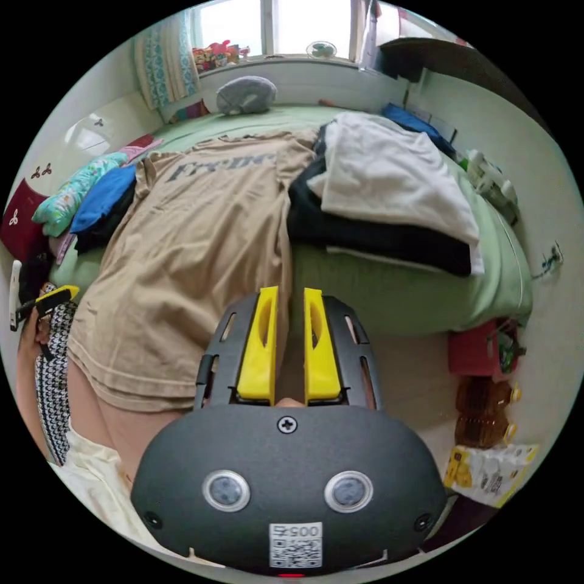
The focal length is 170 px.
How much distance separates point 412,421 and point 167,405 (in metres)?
0.88

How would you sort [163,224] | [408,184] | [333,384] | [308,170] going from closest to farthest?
[333,384] < [408,184] < [308,170] < [163,224]

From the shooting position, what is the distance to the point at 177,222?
0.27 meters

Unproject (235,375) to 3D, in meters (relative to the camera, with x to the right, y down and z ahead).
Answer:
(-0.024, 0.033, 0.063)

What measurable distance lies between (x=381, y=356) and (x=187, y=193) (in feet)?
2.84

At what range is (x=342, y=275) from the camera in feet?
0.75

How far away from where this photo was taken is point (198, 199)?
299 mm

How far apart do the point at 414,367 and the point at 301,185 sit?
83.6 cm

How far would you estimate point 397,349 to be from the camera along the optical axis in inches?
25.80

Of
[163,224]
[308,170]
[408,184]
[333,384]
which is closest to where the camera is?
[333,384]

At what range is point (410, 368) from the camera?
618 mm

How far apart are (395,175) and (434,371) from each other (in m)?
0.88

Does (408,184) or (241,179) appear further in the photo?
(241,179)

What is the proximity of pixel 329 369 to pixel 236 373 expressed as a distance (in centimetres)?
3.9

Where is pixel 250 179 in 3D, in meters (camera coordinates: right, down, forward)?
(-0.093, -0.247, 0.309)

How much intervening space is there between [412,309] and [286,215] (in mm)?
250

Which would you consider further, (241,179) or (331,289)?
(241,179)

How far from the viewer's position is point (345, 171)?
0.18m

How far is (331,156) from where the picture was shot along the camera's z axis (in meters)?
0.18

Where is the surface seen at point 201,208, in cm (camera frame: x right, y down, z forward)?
(-18.0, -16.8, 27.9)

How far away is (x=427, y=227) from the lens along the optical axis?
175 mm

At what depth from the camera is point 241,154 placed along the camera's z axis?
0.38 metres
